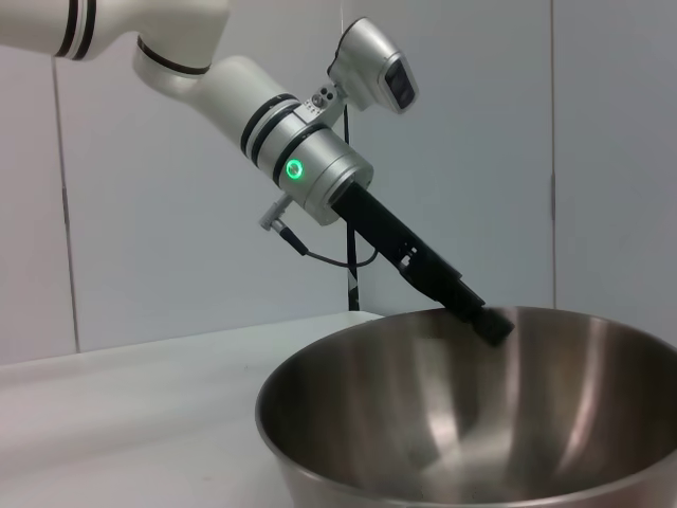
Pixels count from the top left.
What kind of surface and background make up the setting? A white surface with pale wall panels behind
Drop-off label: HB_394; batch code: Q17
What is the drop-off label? The drop-off label is HB_394.
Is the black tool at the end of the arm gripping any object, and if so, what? No object can be seen in its grip.
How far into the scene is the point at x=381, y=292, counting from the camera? About 102.8 cm from the camera.
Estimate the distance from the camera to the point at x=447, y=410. 45.6 cm from the camera.
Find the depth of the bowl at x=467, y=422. Close to 45.2 cm.
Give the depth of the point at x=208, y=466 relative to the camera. The camera is 51.0 cm from the point at x=208, y=466.
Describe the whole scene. A white and silver robot arm with black bands reaches down from the upper left, with a black tool at its end and a small green light glowing on its side. The tool's tip is over a large, shiny metal container at the lower right. Behind them are a white surface and plain, pale panels.
